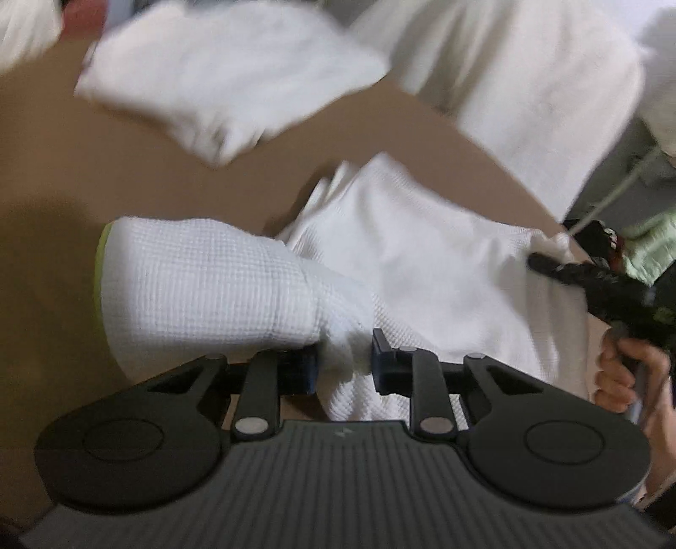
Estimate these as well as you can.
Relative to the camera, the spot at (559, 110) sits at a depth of 0.64m.
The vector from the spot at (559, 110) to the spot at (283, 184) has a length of 0.82m.
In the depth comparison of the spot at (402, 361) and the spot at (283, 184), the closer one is the spot at (402, 361).
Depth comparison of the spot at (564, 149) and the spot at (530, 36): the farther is the spot at (564, 149).
